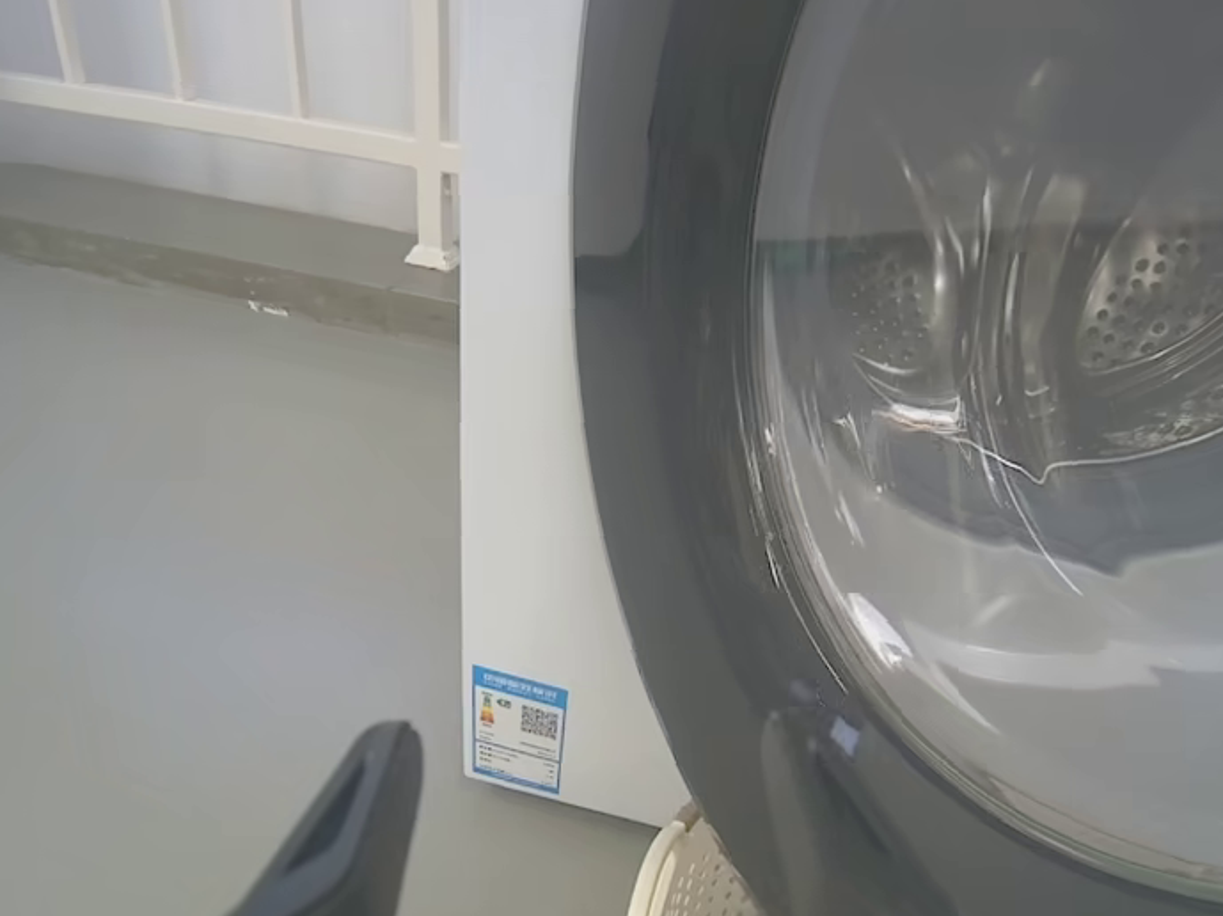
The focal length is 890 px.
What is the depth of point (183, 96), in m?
1.172
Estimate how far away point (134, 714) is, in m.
0.685
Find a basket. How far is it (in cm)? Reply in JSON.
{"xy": [647, 909], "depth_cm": 43.2}
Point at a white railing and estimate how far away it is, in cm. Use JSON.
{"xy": [103, 100], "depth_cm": 118.4}
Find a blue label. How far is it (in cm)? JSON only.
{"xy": [520, 726], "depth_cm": 60.3}
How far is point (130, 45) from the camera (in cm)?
114.9
